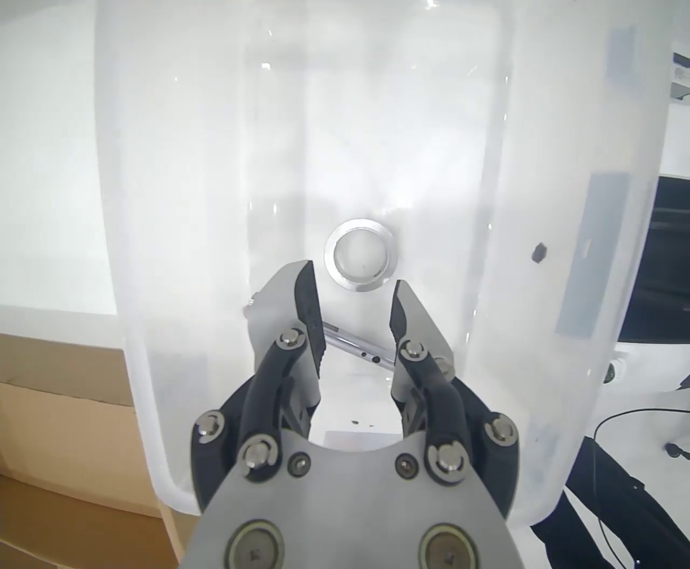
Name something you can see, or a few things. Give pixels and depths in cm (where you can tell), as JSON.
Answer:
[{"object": "metal rod", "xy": [358, 348], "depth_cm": 19.9}, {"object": "metal ring", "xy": [361, 262]}, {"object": "clear tray", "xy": [163, 270]}]

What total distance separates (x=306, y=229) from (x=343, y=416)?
0.537 ft

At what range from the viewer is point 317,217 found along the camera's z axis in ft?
0.59

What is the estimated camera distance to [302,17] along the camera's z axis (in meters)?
0.15

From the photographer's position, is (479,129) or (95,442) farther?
(95,442)

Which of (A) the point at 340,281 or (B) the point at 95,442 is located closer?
(A) the point at 340,281

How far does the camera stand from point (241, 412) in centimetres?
7.6

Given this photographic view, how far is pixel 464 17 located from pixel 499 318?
20.2cm

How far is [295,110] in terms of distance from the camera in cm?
16.3

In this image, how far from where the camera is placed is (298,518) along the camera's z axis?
0.05 m

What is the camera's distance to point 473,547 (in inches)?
1.76

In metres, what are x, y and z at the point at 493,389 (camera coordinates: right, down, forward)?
(0.121, 0.086, 0.208)

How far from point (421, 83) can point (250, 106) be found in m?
0.11

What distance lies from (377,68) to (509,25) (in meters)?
0.09

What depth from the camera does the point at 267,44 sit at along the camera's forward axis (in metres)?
0.15

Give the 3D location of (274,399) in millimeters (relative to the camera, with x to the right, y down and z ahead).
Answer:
(-21, 33, 73)

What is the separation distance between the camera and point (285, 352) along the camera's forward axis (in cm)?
8.9
